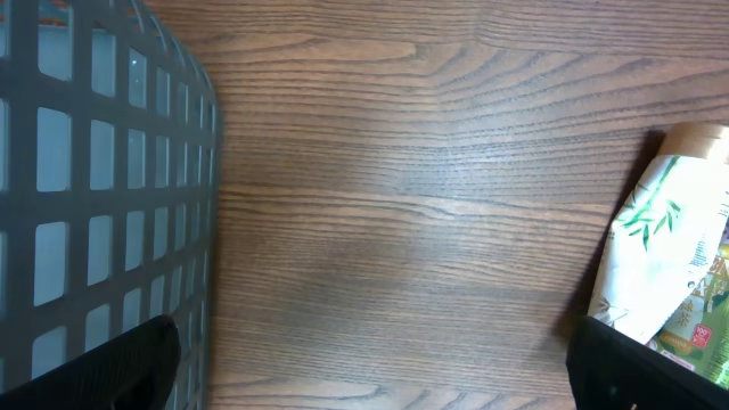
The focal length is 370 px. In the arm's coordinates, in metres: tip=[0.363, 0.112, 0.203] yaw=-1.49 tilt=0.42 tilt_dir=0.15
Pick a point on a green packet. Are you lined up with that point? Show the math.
Green packet: at (691, 337)
Spot straight below the gripper: (372, 239)
Gap right in the image ≈ 0.233 m
Gap up in the image ≈ -0.064 m
Image right, in the arm's axes = (cos(yaw), sin(yaw)) = (cos(-1.49), sin(-1.49)) = (0.081, -0.997)
Image up, in the arm's axes = (-sin(yaw), cos(yaw)) = (0.997, 0.081)
Move = gap right * image right + gap up * image up = 0.233 * (0.081, -0.997) + (-0.064) * (0.997, 0.081) = (-0.045, -0.237) m
Target = tip + move = (0.363, 0.112) + (-0.045, -0.237) = (0.318, -0.125) m
Distance to move = sqrt((-0.045)^2 + (-0.237)^2) = 0.241 m
Lined up (within 0.02 m)? 0.241 >= 0.02, so no
